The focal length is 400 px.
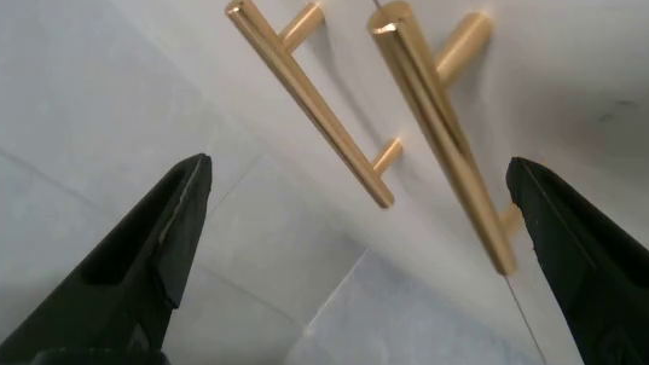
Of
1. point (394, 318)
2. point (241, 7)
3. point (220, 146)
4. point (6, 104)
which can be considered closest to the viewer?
point (241, 7)

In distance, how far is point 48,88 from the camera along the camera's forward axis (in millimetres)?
430

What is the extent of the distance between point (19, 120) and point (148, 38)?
162 mm

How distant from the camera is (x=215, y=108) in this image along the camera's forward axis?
533 mm

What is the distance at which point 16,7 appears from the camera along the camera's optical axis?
0.39 metres

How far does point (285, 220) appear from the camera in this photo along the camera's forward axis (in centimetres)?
69.3

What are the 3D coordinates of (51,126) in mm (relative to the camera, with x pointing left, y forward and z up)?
(306, 446, 63)

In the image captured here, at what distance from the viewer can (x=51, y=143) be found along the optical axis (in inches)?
17.87

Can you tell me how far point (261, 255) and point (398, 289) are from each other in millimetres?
285

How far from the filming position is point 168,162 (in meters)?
0.54

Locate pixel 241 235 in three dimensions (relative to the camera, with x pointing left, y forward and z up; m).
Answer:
(0.137, 0.656, -0.086)

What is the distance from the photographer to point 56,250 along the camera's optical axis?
0.51 metres

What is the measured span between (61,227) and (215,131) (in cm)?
22.7

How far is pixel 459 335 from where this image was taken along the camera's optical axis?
67.9 centimetres

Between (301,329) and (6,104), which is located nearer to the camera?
(6,104)

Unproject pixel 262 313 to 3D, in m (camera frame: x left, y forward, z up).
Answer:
(0.116, 0.754, -0.248)

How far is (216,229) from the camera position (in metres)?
0.63

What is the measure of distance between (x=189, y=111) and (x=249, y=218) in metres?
0.21

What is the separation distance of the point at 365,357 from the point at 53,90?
0.66 m

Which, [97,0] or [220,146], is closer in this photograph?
[97,0]

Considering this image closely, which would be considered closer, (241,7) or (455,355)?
(241,7)

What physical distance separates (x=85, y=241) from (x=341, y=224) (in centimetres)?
41.1

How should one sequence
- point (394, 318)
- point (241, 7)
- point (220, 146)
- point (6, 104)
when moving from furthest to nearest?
point (394, 318) > point (220, 146) > point (6, 104) > point (241, 7)
